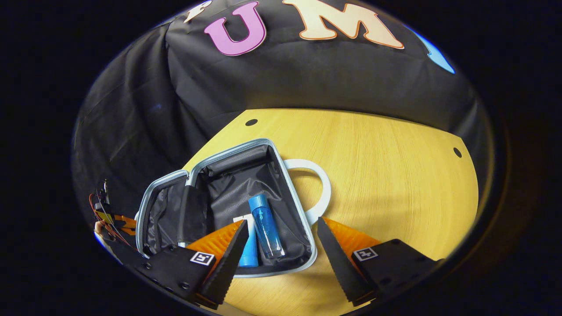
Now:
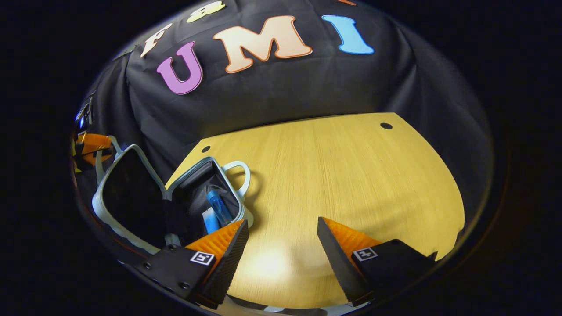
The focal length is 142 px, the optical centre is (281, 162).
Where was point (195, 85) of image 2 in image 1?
[253, 46]
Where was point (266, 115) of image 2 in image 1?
[338, 99]
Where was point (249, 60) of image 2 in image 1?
[332, 32]
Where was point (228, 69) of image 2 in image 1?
[303, 35]
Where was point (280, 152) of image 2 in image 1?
[355, 151]
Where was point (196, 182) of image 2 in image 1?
[236, 167]
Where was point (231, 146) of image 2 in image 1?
[285, 125]
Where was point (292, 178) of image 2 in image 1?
[370, 193]
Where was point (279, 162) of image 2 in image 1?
[355, 165]
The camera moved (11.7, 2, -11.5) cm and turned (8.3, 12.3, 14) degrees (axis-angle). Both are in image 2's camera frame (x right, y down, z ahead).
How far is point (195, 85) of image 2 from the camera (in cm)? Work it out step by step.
Match in image 1: (253, 46)
Lens distortion: too large to triangulate
Estimated depth ≈ 49.3 cm
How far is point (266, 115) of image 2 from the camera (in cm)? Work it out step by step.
Match in image 1: (338, 99)
Lens distortion: too large to triangulate
Estimated depth ≈ 63.3 cm
